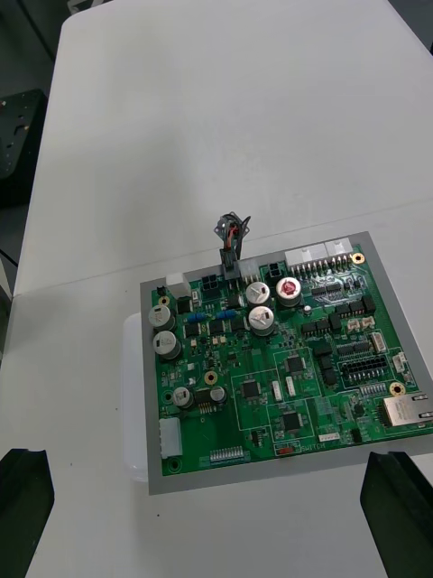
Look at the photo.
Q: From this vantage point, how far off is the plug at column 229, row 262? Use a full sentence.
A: Measured from the camera, the plug at column 229, row 262 is 28.0 centimetres away.
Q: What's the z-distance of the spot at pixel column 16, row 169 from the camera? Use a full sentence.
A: The range from the camera to the spot at pixel column 16, row 169 is 167.5 centimetres.
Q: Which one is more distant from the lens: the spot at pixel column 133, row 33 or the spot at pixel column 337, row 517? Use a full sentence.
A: Of the spot at pixel column 133, row 33 and the spot at pixel column 337, row 517, the one with the larger depth is the spot at pixel column 133, row 33.
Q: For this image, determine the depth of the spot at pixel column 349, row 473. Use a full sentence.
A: From where the picture was taken, the spot at pixel column 349, row 473 is about 32.9 centimetres away.
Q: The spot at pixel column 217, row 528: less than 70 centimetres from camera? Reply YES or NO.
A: YES.
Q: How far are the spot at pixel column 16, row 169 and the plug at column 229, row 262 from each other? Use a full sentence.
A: The plug at column 229, row 262 lies at a distance from the spot at pixel column 16, row 169 of about 177.2 centimetres.
